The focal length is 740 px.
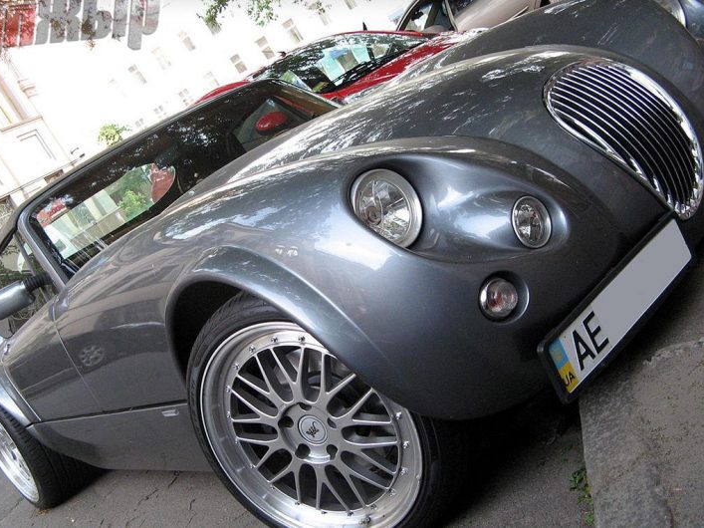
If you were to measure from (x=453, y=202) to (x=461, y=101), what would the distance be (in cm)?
60

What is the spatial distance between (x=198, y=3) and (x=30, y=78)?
103 feet

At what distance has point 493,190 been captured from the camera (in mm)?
1788

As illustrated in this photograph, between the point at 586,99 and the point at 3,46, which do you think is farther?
the point at 3,46

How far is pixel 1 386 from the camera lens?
3.44m

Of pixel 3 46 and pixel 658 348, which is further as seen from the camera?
pixel 3 46

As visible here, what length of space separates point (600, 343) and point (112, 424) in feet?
5.86

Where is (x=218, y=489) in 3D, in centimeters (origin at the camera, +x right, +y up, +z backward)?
(-53, -89, -296)

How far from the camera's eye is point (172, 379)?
7.36ft

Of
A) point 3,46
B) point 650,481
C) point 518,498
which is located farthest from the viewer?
point 3,46

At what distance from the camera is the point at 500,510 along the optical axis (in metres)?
1.97

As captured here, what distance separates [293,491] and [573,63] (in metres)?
1.58

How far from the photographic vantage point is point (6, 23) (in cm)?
1254

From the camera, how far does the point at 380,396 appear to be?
1801 mm

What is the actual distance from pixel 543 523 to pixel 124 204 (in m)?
1.96

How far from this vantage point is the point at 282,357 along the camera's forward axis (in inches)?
76.7

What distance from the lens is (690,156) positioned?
223 centimetres

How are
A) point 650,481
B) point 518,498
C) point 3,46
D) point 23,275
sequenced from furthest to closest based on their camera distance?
1. point 3,46
2. point 23,275
3. point 518,498
4. point 650,481

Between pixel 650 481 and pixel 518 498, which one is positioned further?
pixel 518 498

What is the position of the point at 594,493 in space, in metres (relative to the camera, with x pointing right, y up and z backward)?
(0.57, -0.53, -1.72)

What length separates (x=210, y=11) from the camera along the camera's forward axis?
14.6 m

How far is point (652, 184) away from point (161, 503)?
2341mm

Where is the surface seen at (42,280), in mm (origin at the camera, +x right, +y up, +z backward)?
(-1219, -65, -2958)
